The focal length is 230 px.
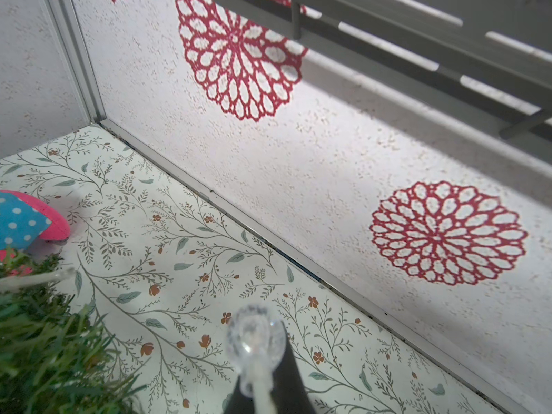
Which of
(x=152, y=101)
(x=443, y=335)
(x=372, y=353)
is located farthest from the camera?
(x=152, y=101)

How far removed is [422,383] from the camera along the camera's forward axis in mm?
367

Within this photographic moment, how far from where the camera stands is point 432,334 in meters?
0.428

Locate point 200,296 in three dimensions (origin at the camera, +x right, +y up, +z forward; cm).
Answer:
(-11.9, -13.1, 36.1)

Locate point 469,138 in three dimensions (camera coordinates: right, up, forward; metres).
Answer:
(0.203, 0.068, 0.248)

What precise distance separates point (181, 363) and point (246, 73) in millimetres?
383

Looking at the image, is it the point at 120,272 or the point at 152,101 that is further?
the point at 152,101

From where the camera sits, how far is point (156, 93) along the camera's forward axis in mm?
441

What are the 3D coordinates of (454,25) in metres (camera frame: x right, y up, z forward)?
(0.122, 0.116, 0.159)

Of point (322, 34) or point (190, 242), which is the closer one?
point (322, 34)

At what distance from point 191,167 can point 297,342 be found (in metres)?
0.389

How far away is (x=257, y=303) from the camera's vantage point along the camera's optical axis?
0.377 m

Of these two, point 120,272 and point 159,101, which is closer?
point 120,272

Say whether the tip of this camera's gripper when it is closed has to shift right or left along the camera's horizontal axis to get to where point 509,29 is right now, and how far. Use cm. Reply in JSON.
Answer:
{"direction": "right", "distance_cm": 15.8}

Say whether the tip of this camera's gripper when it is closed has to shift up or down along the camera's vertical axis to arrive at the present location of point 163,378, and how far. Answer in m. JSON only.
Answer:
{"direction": "down", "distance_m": 0.153}

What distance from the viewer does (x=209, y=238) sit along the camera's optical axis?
0.425 meters

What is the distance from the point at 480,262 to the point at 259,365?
37.2 cm

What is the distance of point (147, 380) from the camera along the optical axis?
287mm

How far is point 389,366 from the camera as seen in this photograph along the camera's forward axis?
37.0 cm

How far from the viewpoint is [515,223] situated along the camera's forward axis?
0.272 meters

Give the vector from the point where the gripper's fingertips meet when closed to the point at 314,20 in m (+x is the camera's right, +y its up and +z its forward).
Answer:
(0.031, 0.179, 0.075)

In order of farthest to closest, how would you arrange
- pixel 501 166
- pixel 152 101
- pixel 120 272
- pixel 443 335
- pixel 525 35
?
pixel 152 101 > pixel 443 335 > pixel 120 272 > pixel 501 166 > pixel 525 35

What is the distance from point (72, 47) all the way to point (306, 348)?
0.698 m

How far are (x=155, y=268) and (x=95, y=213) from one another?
0.502 ft

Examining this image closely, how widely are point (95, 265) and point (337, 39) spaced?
0.422m

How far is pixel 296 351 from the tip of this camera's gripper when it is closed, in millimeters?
297

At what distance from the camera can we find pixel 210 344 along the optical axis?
32.7 centimetres
